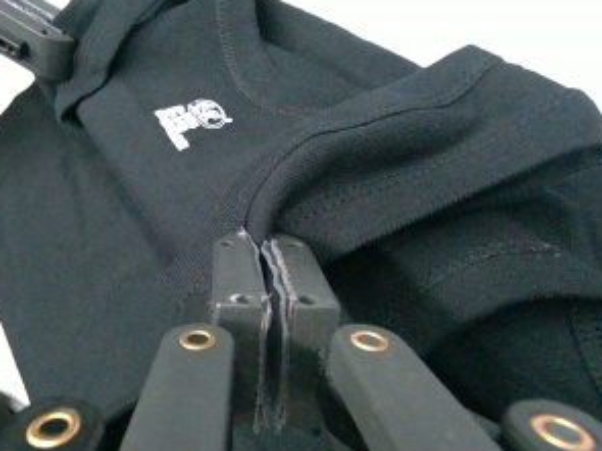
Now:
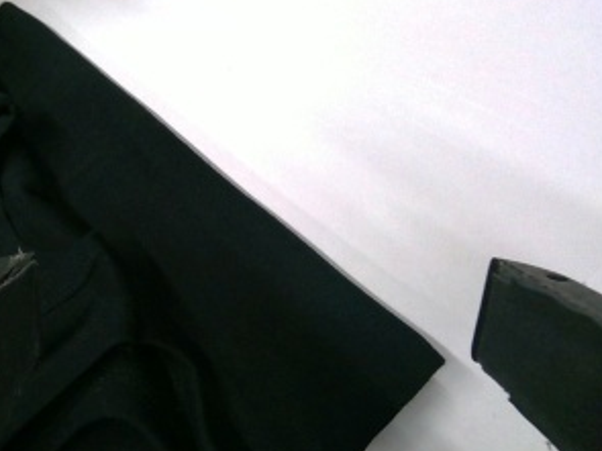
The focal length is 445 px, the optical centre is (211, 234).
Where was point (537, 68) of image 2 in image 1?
out of view
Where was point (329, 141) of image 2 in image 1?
out of view
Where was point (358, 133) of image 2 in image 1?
out of view
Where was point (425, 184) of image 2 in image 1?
out of view
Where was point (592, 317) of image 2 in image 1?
on the gripper
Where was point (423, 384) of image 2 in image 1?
out of view
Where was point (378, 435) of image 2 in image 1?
out of view
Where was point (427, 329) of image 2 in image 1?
out of view
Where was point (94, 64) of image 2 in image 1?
out of view
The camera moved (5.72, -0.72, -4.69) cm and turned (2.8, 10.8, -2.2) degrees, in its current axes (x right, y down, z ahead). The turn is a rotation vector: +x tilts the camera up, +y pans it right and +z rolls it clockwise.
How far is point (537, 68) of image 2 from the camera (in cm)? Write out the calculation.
Match in image 1: out of view, so can't triangulate
Depth ≈ 19.2 cm
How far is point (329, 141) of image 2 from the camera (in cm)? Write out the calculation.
Match in image 1: out of view, so can't triangulate
Depth ≈ 20.6 cm
